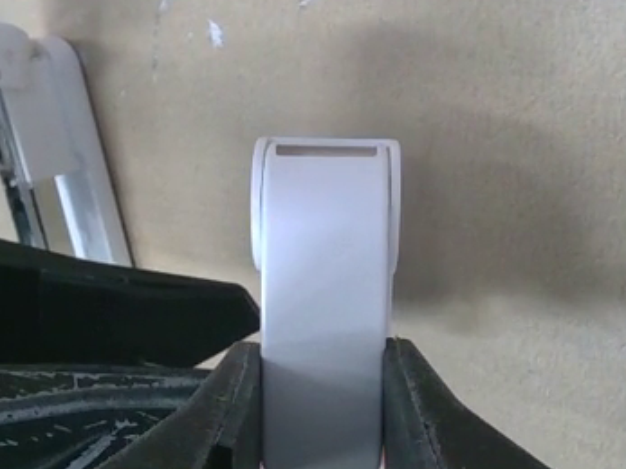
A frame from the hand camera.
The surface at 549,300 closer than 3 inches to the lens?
No
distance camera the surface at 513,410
It's roughly 7.1 inches from the lens.
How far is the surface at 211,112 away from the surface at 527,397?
About 4.5 inches.
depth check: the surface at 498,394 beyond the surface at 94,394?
Yes
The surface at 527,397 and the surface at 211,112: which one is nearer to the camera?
The surface at 527,397 is nearer the lens.
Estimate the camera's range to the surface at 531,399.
That's 6.9 inches.
